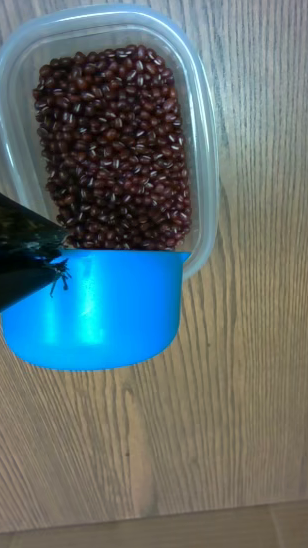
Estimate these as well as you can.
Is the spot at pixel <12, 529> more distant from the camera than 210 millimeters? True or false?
true
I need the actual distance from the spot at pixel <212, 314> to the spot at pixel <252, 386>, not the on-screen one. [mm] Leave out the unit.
109
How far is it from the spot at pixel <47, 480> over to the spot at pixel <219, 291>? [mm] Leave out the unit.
347
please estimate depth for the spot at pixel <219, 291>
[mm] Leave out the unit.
303
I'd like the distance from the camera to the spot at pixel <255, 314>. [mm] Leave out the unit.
315
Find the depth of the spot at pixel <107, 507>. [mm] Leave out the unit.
463
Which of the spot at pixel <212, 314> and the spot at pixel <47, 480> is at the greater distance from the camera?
spot at pixel <47, 480>
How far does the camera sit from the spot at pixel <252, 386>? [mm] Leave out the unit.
359
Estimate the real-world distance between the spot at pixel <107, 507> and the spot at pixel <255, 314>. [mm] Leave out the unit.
361
